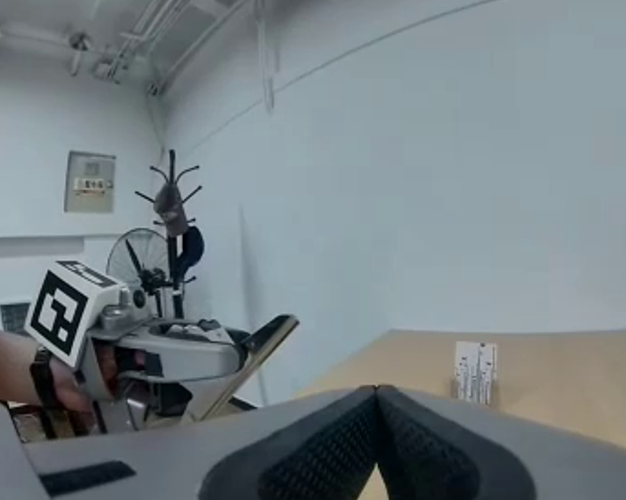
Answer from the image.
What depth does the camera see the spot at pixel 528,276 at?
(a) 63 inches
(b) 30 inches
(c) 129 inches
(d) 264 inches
b
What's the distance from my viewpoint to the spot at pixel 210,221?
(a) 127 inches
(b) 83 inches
b
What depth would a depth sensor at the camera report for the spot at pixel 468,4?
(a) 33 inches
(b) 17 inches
a
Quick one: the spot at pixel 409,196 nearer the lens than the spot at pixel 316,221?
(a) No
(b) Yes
b
